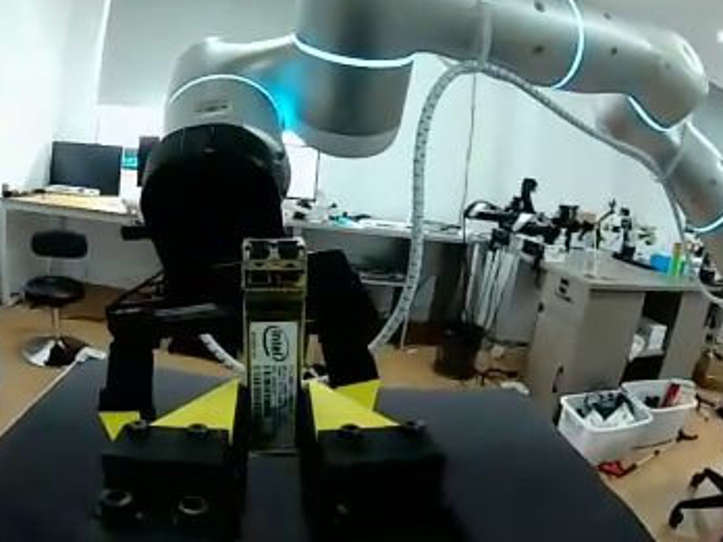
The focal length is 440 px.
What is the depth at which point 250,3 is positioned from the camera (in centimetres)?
251.7

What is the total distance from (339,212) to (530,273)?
1.221m

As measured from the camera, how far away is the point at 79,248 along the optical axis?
1860 millimetres

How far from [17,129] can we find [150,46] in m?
1.111

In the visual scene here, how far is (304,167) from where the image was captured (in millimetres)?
2667

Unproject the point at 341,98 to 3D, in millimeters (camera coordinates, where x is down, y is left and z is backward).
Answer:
(-128, 12, -309)

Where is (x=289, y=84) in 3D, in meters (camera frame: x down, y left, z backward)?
(-0.145, 0.052, -0.315)

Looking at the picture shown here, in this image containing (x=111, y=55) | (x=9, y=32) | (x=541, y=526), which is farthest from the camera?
(x=111, y=55)

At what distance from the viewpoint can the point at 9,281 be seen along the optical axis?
214.4cm

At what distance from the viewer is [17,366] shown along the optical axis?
1.585 m

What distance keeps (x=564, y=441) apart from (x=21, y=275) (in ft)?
10.009

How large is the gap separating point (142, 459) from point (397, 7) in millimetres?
296

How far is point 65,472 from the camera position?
32.6cm

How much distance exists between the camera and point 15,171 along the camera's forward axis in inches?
82.92

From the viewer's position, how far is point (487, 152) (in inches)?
115.37

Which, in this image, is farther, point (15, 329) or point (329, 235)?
point (329, 235)

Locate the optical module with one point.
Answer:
[275, 345]

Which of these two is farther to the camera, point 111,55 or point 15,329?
point 111,55
